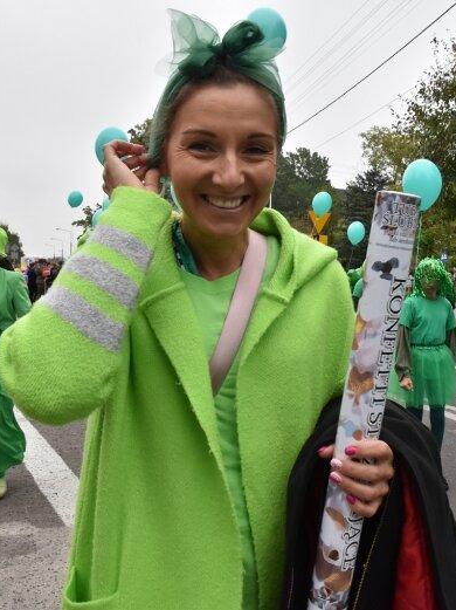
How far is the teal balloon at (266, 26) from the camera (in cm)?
176.3
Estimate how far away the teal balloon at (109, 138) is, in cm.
267.0
